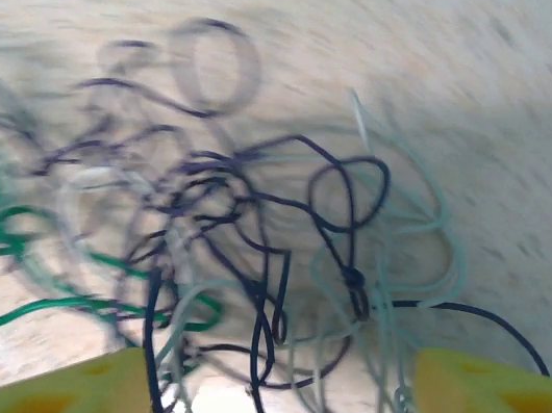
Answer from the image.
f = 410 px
estimated depth of the point at (190,68) (centimetres)	15.7
the point at (522,297) depth (from camera) (centimetres)	11.7
the point at (310,266) camera depth (centimetres)	13.6
